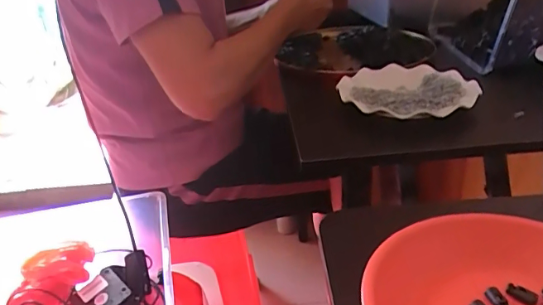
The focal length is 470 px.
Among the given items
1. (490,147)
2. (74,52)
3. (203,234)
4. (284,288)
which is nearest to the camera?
(490,147)

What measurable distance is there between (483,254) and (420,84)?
384 mm

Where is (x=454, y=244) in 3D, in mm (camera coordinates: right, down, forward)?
(146, 74, 373)

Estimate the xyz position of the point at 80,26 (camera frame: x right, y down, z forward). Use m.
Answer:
(-0.282, -0.187, 0.690)

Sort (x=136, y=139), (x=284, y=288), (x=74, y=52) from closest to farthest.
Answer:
(x=74, y=52) → (x=136, y=139) → (x=284, y=288)

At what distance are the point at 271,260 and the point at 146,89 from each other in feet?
3.80

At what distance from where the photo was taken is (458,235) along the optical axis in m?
0.38

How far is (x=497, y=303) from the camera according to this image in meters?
0.33

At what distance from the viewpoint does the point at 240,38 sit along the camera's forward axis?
2.261ft

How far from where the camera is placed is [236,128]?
31.78 inches

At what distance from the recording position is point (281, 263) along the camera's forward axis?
1731 millimetres

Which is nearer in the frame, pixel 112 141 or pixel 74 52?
pixel 74 52

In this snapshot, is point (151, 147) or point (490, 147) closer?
point (490, 147)

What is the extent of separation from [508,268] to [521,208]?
10.5 cm

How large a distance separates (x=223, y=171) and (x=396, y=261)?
53.9 centimetres

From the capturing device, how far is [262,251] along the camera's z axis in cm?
167.9

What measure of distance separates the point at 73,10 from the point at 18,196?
1.42m

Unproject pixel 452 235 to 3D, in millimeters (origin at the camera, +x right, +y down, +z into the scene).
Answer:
(146, 67, 377)

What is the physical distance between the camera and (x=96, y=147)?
8.704ft

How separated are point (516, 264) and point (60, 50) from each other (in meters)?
2.78

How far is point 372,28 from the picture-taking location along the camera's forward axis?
91.0cm

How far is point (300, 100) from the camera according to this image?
2.653ft

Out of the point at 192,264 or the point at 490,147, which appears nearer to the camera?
the point at 490,147
